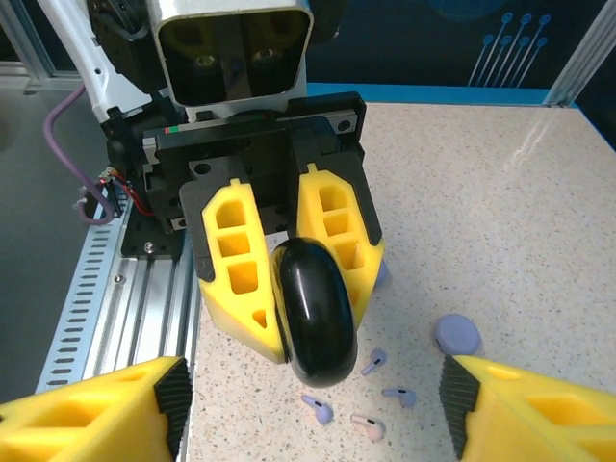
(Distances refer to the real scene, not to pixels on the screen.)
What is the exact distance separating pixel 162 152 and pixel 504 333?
1.426ft

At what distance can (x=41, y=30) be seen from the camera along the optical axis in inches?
23.88

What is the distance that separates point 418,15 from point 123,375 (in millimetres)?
755

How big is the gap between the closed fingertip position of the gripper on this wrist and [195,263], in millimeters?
58

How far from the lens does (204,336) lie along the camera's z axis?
40.6 centimetres

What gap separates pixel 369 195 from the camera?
145mm

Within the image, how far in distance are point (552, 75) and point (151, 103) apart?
807 millimetres

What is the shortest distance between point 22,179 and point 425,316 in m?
0.573

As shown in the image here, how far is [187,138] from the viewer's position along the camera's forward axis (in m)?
0.149

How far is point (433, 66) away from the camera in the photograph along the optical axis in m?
0.745

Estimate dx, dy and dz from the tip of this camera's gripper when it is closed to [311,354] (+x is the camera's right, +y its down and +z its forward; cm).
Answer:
(-0.1, -0.1, 1.2)

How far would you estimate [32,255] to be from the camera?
452 millimetres

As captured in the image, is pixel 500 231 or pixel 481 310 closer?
pixel 481 310

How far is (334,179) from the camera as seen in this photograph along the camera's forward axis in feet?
0.474

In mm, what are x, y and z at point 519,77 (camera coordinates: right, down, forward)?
(438, -329, 779)

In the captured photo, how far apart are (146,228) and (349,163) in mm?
390

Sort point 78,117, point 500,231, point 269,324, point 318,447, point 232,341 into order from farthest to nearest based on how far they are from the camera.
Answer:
point 78,117 > point 500,231 > point 232,341 > point 318,447 > point 269,324

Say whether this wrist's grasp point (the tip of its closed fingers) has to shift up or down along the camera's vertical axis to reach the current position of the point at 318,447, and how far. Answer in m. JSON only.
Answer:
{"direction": "down", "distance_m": 0.165}

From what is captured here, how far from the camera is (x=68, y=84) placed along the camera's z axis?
25.63 inches

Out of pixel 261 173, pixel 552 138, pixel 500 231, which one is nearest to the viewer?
pixel 261 173

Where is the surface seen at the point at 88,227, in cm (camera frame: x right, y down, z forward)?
(-28.6, -0.9, 48.4)

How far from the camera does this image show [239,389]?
0.377m

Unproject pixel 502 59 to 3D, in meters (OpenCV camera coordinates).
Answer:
(0.385, -0.349, 0.742)

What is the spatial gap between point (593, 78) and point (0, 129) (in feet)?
3.516

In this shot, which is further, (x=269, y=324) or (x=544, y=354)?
(x=544, y=354)

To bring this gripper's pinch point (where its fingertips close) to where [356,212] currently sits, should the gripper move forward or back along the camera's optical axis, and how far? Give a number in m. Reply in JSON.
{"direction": "forward", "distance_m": 0.051}

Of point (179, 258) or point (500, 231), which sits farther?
point (500, 231)
